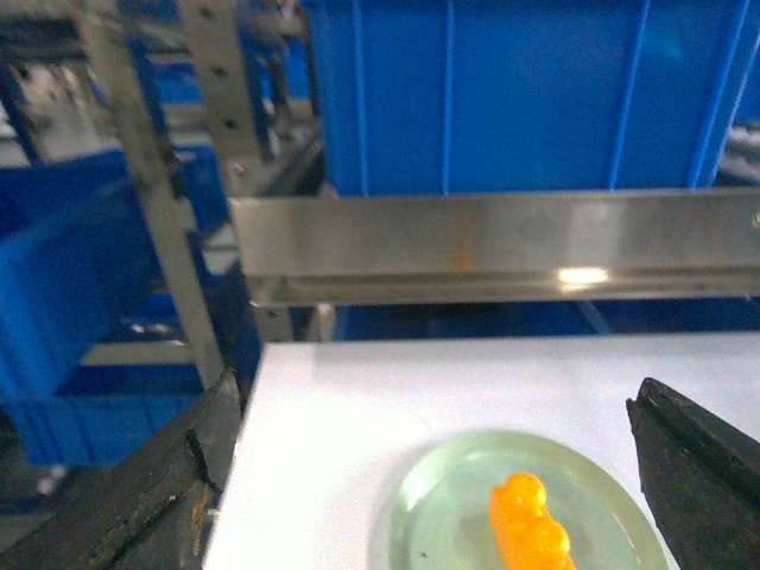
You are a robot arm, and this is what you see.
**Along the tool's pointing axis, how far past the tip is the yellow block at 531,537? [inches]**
4.0 inches

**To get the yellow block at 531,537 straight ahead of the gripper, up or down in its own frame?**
down

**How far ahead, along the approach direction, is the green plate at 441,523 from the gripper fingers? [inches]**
5.6 inches

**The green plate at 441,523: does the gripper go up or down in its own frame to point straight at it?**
down

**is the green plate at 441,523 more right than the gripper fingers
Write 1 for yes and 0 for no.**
1

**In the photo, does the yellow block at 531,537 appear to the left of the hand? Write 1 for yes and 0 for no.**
0

